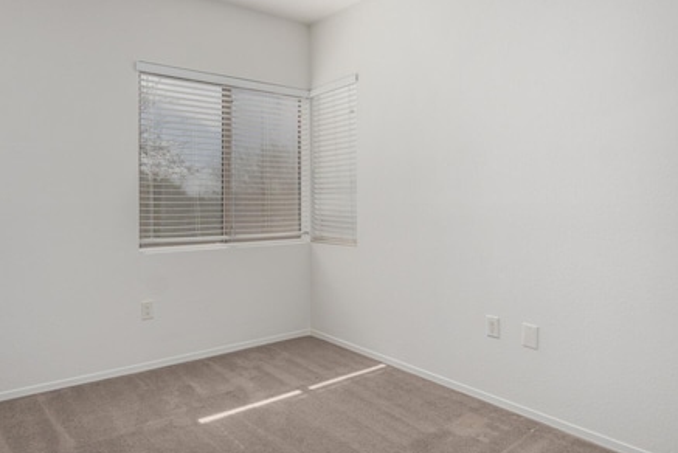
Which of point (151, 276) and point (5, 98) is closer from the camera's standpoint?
point (5, 98)

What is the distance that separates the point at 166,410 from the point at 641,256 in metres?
2.47

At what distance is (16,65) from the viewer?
2605 millimetres

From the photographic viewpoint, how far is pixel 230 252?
3.65 metres

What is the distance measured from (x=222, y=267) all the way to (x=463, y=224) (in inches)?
68.3

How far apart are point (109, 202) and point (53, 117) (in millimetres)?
615

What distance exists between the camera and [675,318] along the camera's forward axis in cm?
228

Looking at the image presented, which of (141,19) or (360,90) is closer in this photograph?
(141,19)

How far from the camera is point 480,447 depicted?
242 centimetres

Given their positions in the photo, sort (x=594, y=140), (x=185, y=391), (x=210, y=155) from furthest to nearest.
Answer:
(x=210, y=155)
(x=185, y=391)
(x=594, y=140)

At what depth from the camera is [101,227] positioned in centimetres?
298

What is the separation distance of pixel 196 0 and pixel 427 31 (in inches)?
64.6

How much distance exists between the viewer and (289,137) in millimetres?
4047

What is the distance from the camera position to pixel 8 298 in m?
2.64

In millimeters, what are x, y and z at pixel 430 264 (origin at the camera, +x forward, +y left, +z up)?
(3247, -573, -237)

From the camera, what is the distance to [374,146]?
11.7 ft

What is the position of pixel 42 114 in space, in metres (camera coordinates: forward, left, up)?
(2.71, 1.77, 0.67)

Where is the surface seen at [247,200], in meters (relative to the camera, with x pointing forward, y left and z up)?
(3.80, 0.73, 0.21)

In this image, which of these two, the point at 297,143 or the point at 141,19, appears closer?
the point at 141,19

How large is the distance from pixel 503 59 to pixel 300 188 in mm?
1935

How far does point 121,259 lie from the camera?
3086mm

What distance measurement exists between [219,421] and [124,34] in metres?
2.45

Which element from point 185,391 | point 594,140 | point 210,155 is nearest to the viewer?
point 594,140
